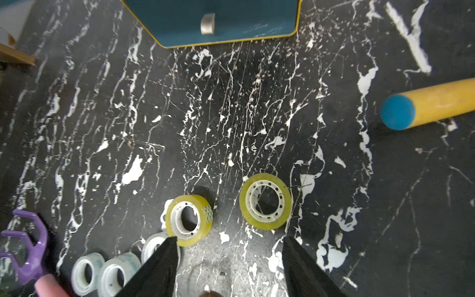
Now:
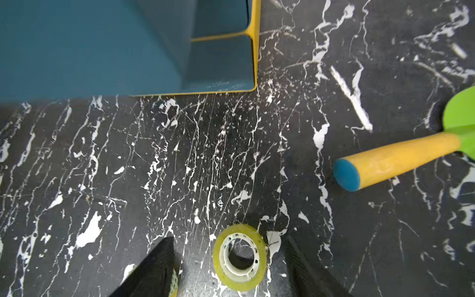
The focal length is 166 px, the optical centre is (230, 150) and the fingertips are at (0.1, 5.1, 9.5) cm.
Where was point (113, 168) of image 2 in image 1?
[151, 117]
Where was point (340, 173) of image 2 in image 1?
[389, 112]
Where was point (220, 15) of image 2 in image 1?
out of view
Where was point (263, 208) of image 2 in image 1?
[298, 153]
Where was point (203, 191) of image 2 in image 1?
[237, 137]
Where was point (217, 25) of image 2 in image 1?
out of view
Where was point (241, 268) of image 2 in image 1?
[265, 212]
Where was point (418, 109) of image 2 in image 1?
out of view
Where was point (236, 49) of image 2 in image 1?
out of view
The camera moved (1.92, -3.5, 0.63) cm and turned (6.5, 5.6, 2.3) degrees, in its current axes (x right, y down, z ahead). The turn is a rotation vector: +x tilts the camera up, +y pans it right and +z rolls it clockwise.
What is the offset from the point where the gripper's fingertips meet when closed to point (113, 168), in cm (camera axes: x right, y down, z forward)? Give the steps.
Match in image 1: (151, 117)
Lens distortion: small, but non-square pixels can throw off triangulation
Depth: about 22.1 cm
Right of the camera: about -15.5 cm
Down from the camera: about 2.2 cm
Offset = (right, down, depth) - fingertips = (-15.5, 2.2, 22.1) - (0.1, 5.1, 9.5) = (-15.6, -2.9, 12.6) cm
Between the fingers? no
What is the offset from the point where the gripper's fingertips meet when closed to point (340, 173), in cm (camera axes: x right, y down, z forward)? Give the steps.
Match in image 1: (389, 112)
Lens distortion: small, but non-square pixels can throw off triangulation
Depth: about 13.6 cm
Right of the camera: about 9.0 cm
Down from the camera: about 1.7 cm
Offset = (right, down, depth) - fingertips = (9.0, 1.7, 13.6) - (0.1, 5.1, 9.5) = (8.9, -3.4, 4.1) cm
Between the fingers? no
